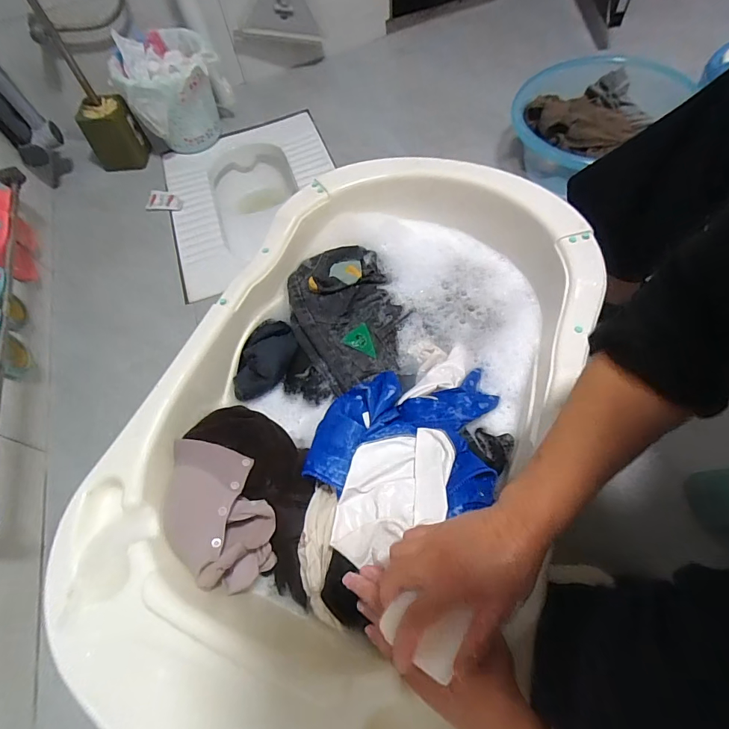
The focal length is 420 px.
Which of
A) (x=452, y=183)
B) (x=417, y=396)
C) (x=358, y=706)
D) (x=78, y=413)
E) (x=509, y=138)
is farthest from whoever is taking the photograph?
(x=509, y=138)

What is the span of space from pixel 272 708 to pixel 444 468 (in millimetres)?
280

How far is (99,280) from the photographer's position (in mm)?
959

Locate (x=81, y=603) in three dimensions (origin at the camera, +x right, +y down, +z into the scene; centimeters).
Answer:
(-29.3, 24.7, 43.0)

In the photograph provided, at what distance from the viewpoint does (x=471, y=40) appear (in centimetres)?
123.9

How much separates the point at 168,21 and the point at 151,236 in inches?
27.54

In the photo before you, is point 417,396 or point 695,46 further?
point 695,46

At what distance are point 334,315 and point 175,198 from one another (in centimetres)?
71.5

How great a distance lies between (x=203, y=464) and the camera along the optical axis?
0.517 metres

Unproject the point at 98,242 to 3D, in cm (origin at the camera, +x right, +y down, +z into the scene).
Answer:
(-64.5, -29.6, 100.8)

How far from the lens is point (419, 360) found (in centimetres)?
65.6

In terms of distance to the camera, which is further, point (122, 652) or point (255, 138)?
point (255, 138)

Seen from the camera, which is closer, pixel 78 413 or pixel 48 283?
pixel 78 413

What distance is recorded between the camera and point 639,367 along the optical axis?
31.1cm

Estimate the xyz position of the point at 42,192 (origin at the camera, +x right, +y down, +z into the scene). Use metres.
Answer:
(-0.821, -0.439, 1.060)

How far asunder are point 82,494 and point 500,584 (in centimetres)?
47.4

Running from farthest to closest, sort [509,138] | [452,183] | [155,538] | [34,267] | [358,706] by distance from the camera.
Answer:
[509,138] > [34,267] > [452,183] > [155,538] > [358,706]

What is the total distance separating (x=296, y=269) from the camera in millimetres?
725

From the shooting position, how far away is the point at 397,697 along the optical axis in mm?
377

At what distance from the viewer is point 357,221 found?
74.4cm

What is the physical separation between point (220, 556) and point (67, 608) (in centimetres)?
15.4

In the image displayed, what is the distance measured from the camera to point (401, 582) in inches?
14.17

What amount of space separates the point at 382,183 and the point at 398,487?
20.41 inches
